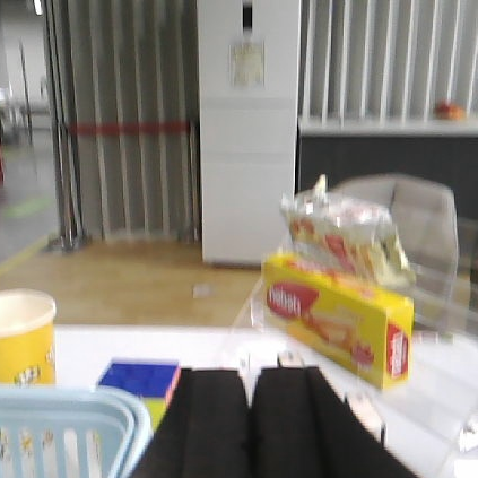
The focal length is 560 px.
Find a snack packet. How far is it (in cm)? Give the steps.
Position in the image: (341, 232)
Opposite edges: (284, 200), (409, 265)
Size in the image = √((409 − 284)² + (265 − 200)²) = 141 px
Physical size ≈ 15.7 cm
Distance from the camera = focal length × physical size / size in the image = 560 × 15.7 / 141 = 62.4 cm
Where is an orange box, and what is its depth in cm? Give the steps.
Position in the image: (352, 321)
Opposite edges: (322, 354), (353, 276)
Size in the image = √((353 − 322)² + (354 − 276)²) = 84 px
Physical size ≈ 8.9 cm
Distance from the camera = focal length × physical size / size in the image = 560 × 8.9 / 84 = 59.3 cm
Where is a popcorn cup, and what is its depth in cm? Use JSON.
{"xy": [2, 333], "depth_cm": 59.8}
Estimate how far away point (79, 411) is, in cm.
46.3
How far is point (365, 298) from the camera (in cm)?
53.1
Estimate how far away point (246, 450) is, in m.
0.088
